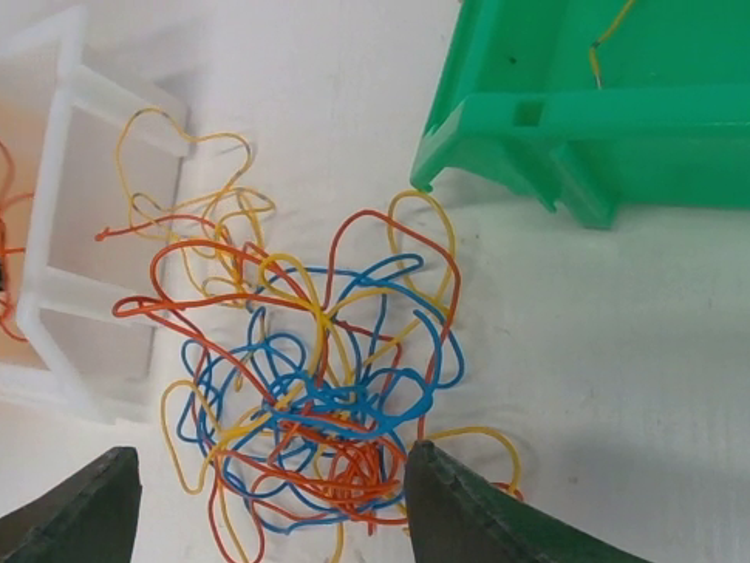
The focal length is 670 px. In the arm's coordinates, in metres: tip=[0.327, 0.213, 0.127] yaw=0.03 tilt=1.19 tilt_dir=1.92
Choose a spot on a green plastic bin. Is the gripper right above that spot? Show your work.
Green plastic bin: pixel (704, 127)
Going straight down, the gripper lands at: (474, 475)
Offset right in the image: about 0.086 m
Offset up in the image: about 0.065 m
Image right, in the arm's axes = (cos(yaw), sin(yaw)) = (cos(0.03), sin(0.03)) = (1.000, 0.030)
Image up, in the arm's axes = (-sin(yaw), cos(yaw)) = (-0.030, 1.000)
Move = offset right * image right + offset up * image up = 0.086 * (1.000, 0.030) + 0.065 * (-0.030, 1.000) = (0.084, 0.068) m
New position = tip + move = (0.327, 0.213) + (0.084, 0.068) = (0.411, 0.281) m
Length of the move = sqrt(0.084^2 + 0.068^2) = 0.108 m
Lined up (within 0.02 m)? 0.108 >= 0.02, so no
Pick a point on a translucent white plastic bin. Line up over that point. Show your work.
Translucent white plastic bin: pixel (65, 232)
Going straight down, the gripper lands at: (474, 475)
Offset right in the image: about -0.162 m
Offset up in the image: about 0.114 m
Image right, in the arm's axes = (cos(yaw), sin(yaw)) = (cos(0.03), sin(0.03)) = (1.000, 0.030)
Image up, in the arm's axes = (-sin(yaw), cos(yaw)) = (-0.030, 1.000)
Move = offset right * image right + offset up * image up = -0.162 * (1.000, 0.030) + 0.114 * (-0.030, 1.000) = (-0.165, 0.109) m
New position = tip + move = (0.327, 0.213) + (-0.165, 0.109) = (0.162, 0.322) m
Length of the move = sqrt((-0.165)^2 + 0.109^2) = 0.198 m
Already lined up (within 0.02 m)? 0.198 >= 0.02, so no
